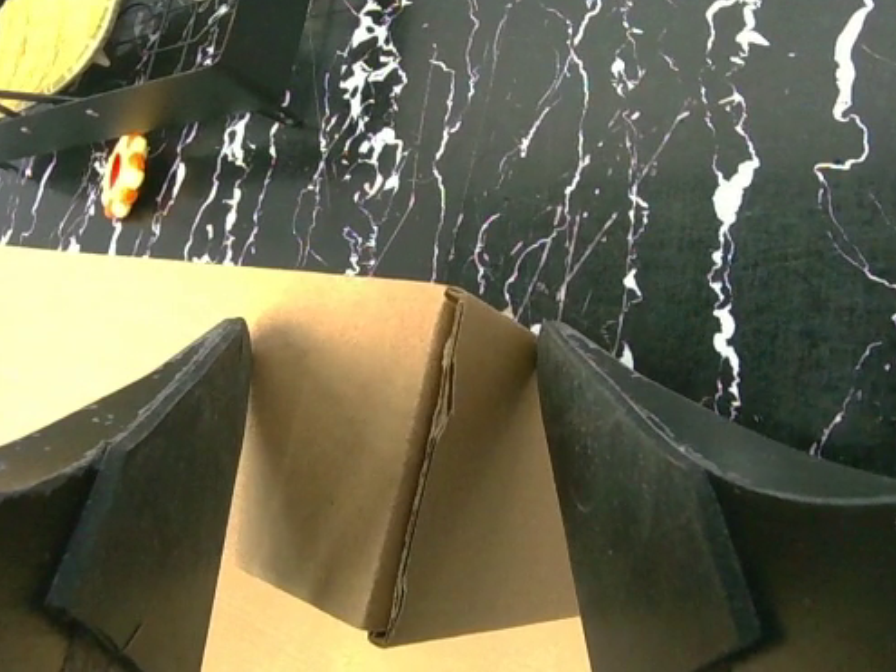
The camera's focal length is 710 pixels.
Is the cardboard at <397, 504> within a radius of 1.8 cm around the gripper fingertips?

No

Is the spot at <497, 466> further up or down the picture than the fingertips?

Down

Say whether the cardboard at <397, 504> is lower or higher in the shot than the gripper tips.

Lower

